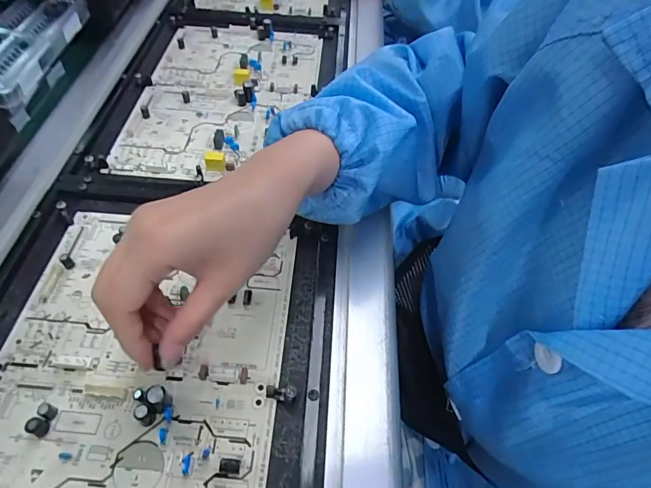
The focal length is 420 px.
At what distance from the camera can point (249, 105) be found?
47.2cm

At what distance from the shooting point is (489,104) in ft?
0.925

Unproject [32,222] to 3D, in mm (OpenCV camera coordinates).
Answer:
(-252, -19, 357)

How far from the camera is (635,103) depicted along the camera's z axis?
206 mm

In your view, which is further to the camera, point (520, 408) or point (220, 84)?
point (220, 84)

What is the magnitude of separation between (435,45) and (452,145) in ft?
0.274

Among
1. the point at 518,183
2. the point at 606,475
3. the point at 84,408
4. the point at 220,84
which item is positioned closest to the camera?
the point at 606,475

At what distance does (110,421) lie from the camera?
279 millimetres

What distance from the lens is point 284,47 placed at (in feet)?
1.797

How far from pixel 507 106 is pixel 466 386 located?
0.649ft

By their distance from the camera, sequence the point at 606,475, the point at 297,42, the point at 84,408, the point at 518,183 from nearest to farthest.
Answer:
the point at 606,475, the point at 518,183, the point at 84,408, the point at 297,42

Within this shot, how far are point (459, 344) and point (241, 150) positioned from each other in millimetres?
275

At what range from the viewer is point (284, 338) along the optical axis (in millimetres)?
320

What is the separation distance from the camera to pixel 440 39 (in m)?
0.340

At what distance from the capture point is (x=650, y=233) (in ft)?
0.619

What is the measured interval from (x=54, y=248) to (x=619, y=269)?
15.76 inches

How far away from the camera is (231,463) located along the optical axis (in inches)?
10.38

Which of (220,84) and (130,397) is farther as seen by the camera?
(220,84)

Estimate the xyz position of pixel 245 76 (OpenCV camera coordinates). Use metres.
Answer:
(-0.096, -0.199, 0.494)

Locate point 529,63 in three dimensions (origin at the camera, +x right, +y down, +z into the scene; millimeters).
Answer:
(115, -102, 239)

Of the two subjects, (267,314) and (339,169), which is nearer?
(339,169)

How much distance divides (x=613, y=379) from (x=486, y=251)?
10.7cm

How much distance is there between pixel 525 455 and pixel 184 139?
399 mm
